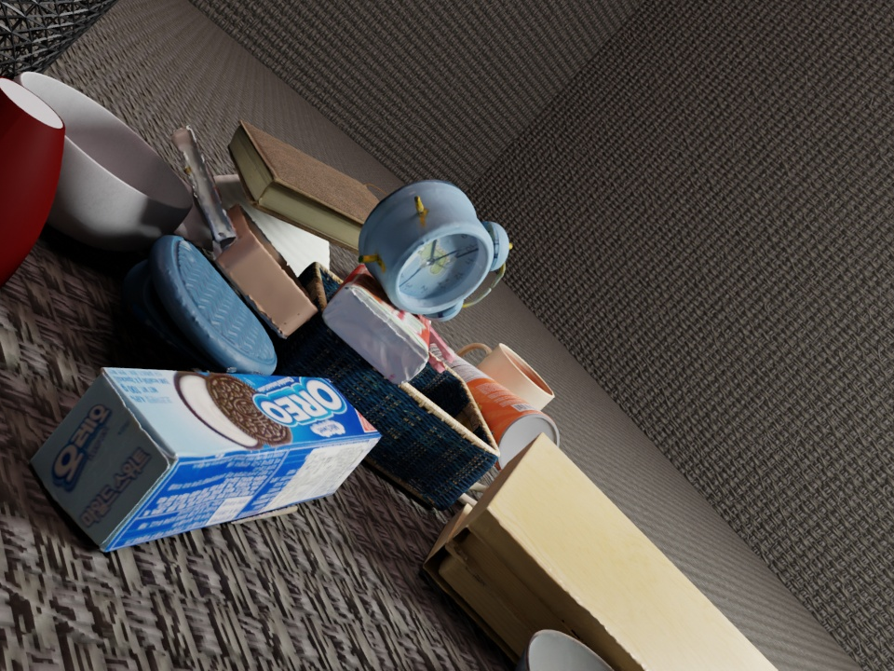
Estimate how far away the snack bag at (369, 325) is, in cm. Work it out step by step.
Opposite edges: (338, 288), (423, 369)
Actual size ≈ 8.5 cm
Apparent size = √((423 - 338)² + (369 - 288)²) = 117 px
Focal length ≈ 850 px
Distance from the camera = focal length · actual size / apparent size = 850 · 8.5 / 117 = 61.8 cm
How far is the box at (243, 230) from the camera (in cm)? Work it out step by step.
Opposite edges: (174, 145), (316, 307)
Actual size ≈ 16.1 cm
Apparent size = √((316 - 174)² + (307 - 145)²) = 215 px
Distance from the camera = focal length · actual size / apparent size = 850 · 16.1 / 215 = 63.7 cm
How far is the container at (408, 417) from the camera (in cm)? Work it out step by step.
Opposite edges: (301, 284), (497, 449)
Actual size ≈ 20.9 cm
Apparent size = √((497 - 301)² + (449 - 284)²) = 256 px
Distance from the camera = focal length · actual size / apparent size = 850 · 20.9 / 256 = 69.4 cm
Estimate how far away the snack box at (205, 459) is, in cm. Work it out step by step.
Opposite edges: (37, 479), (351, 404)
Actual size ≈ 17.0 cm
Apparent size = √((351 - 37)² + (479 - 404)²) = 323 px
Distance from the camera = focal length · actual size / apparent size = 850 · 17.0 / 323 = 44.7 cm
